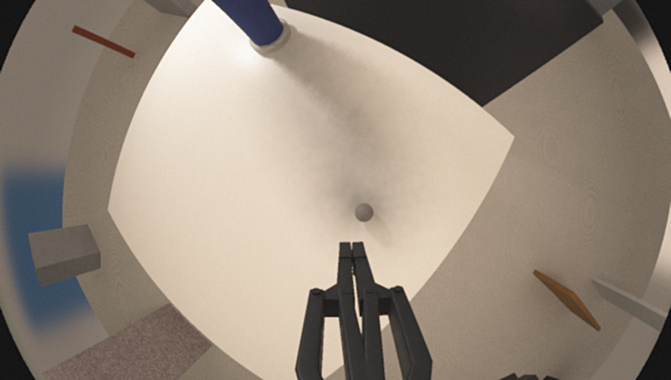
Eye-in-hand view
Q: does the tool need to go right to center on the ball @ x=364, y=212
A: Yes
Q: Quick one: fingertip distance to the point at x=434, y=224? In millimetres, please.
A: 238 mm
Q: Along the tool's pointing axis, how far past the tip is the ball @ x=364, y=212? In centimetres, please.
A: 16.7 cm
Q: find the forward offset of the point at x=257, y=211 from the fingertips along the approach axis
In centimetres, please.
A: 22.0 cm
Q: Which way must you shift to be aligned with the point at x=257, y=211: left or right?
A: Left
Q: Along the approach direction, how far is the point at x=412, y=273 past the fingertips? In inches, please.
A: 6.3 in
